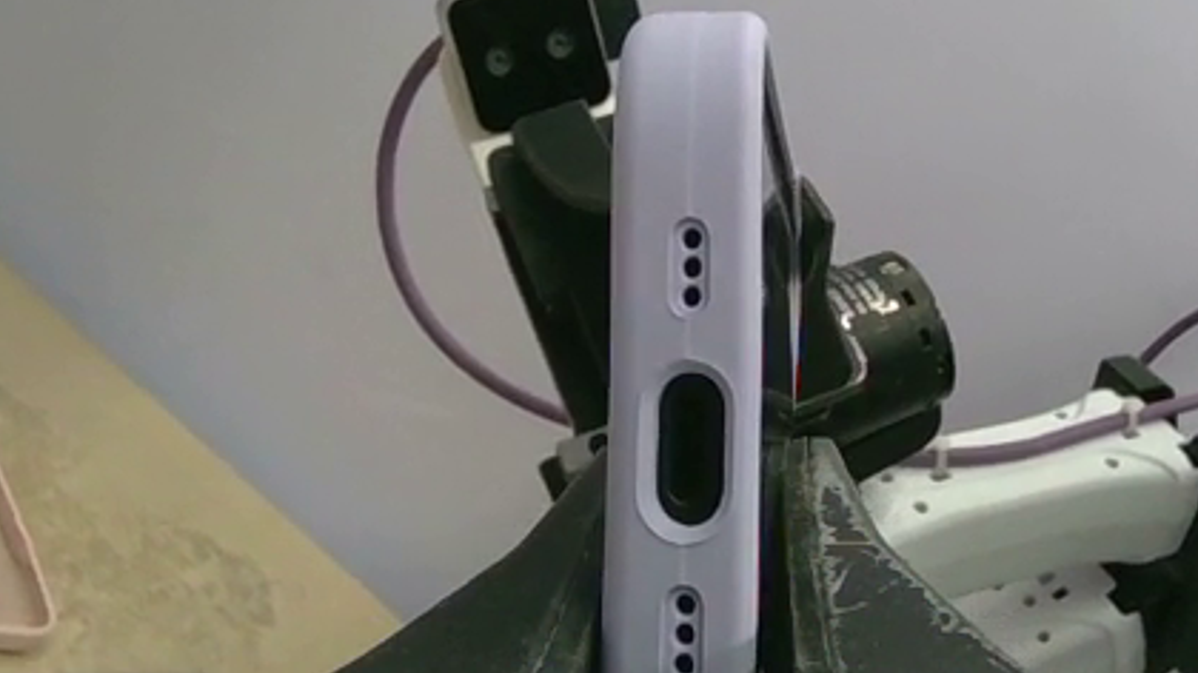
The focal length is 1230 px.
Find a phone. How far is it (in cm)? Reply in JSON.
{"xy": [703, 235], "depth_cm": 9.3}
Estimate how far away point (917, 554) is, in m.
0.449
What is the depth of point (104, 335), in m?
0.757
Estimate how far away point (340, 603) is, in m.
0.728
